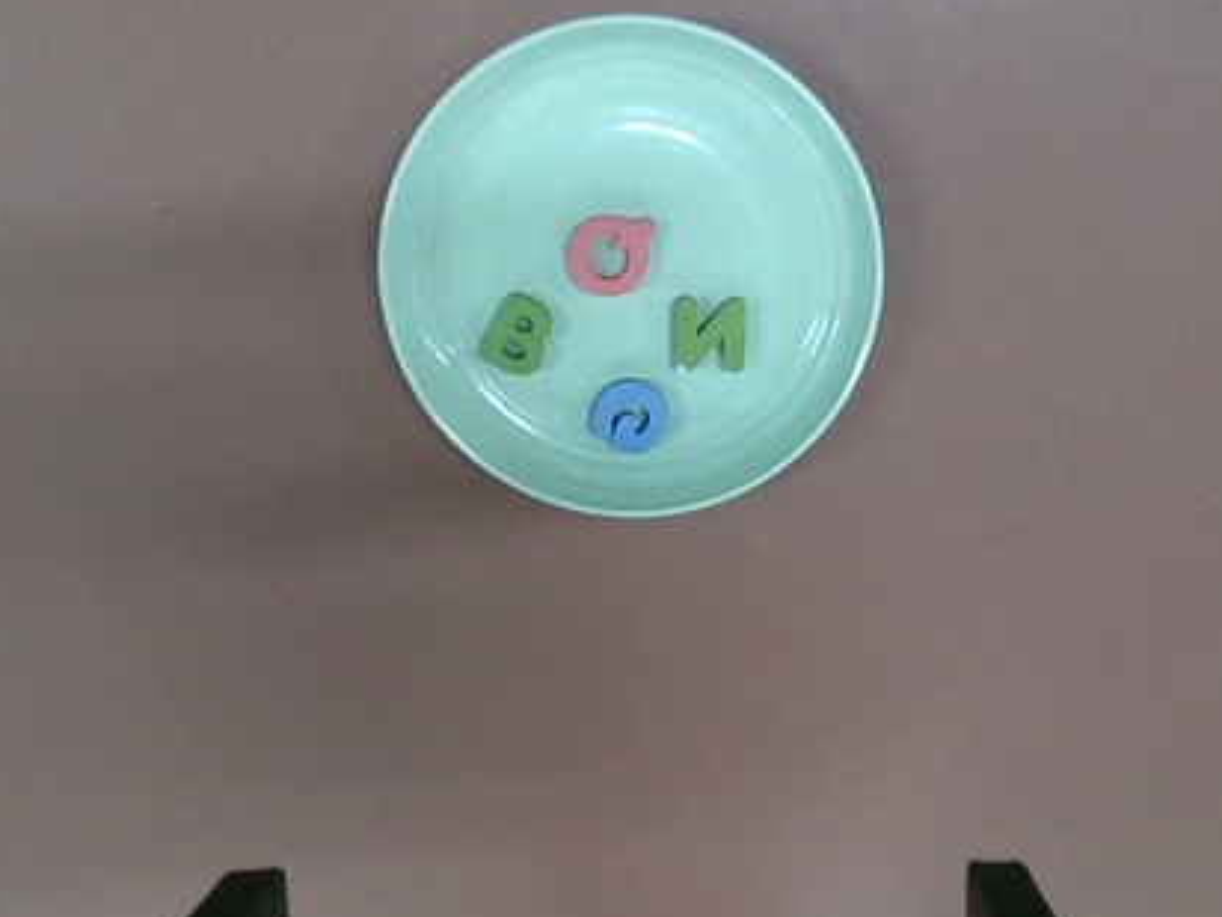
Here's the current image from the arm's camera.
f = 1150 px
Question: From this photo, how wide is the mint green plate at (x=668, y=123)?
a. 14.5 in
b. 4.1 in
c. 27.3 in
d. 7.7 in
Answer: d

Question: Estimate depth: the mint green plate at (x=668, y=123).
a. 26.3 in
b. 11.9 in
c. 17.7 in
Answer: c

